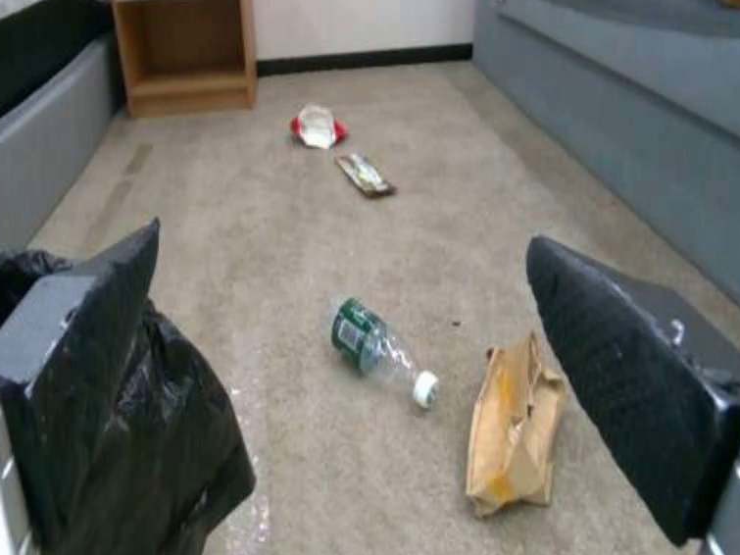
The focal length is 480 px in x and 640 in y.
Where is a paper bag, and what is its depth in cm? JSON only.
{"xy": [517, 416], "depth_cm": 51.5}
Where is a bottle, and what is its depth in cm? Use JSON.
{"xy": [370, 345], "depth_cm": 63.3}
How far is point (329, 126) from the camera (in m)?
1.278
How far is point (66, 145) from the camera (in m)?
1.160
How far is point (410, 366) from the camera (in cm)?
64.8
